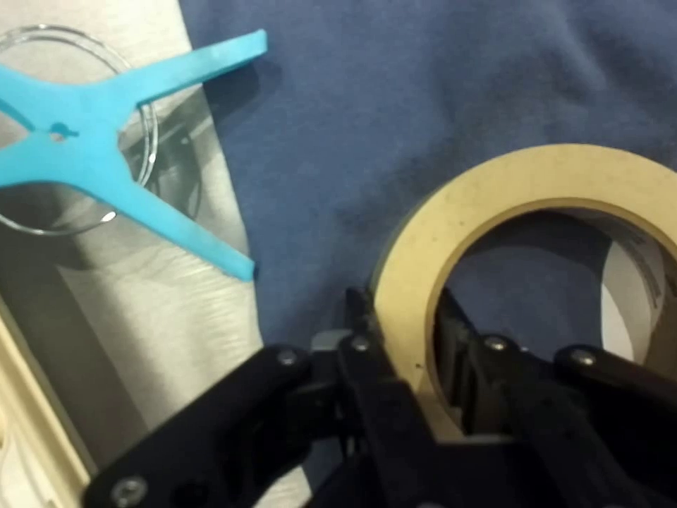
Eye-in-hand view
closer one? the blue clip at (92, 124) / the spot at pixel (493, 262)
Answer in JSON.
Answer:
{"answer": "blue clip at (92, 124)"}
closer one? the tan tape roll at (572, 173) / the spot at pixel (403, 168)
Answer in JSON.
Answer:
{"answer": "tan tape roll at (572, 173)"}
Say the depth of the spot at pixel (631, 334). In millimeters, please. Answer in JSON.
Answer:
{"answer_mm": 172}
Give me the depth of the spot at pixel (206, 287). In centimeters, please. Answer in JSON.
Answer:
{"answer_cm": 18.2}
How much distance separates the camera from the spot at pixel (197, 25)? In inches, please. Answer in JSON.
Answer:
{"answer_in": 7.0}
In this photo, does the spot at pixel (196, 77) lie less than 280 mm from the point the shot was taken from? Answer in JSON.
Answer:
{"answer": true}
